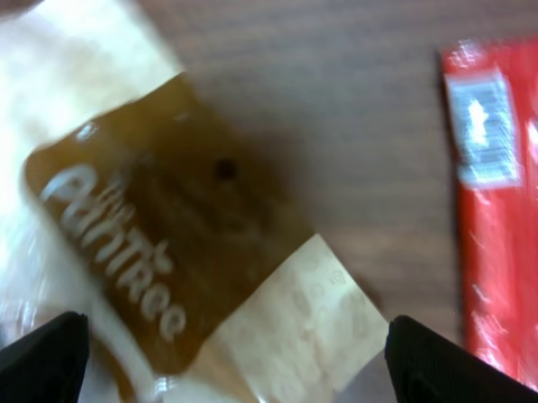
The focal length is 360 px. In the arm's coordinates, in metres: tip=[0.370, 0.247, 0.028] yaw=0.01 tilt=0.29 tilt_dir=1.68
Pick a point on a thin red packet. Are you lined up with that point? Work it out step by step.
Thin red packet: pixel (503, 74)
Spot straight below the gripper: (242, 286)
Gap right in the picture ≈ 0.081 m
Gap up in the picture ≈ 0.071 m
Picture right, in the arm's axes = (cos(yaw), sin(yaw)) = (cos(0.01), sin(0.01)) = (1.000, 0.010)
Picture up, in the arm's axes = (-sin(yaw), cos(yaw)) = (-0.010, 1.000)
Move = gap right * picture right + gap up * picture up = 0.081 * (1.000, 0.010) + 0.071 * (-0.010, 1.000) = (0.080, 0.072) m
New position = tip + move = (0.370, 0.247) + (0.080, 0.072) = (0.450, 0.319) m
Length of the move = sqrt(0.080^2 + 0.072^2) = 0.108 m
Lined up (within 0.02 m)? 0.108 >= 0.02, so no
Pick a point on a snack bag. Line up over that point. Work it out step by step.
Snack bag: pixel (72, 175)
Spot straight below the gripper: (242, 286)
Gap right in the picture ≈ -0.055 m
Gap up in the picture ≈ 0.039 m
Picture right, in the arm's axes = (cos(yaw), sin(yaw)) = (cos(0.01), sin(0.01)) = (1.000, 0.010)
Picture up, in the arm's axes = (-sin(yaw), cos(yaw)) = (-0.010, 1.000)
Move = gap right * picture right + gap up * picture up = -0.055 * (1.000, 0.010) + 0.039 * (-0.010, 1.000) = (-0.055, 0.038) m
New position = tip + move = (0.370, 0.247) + (-0.055, 0.038) = (0.315, 0.285) m
Length of the move = sqrt((-0.055)^2 + 0.038^2) = 0.067 m
Lined up to begin with (within 0.02 m)? 0.067 >= 0.02, so no
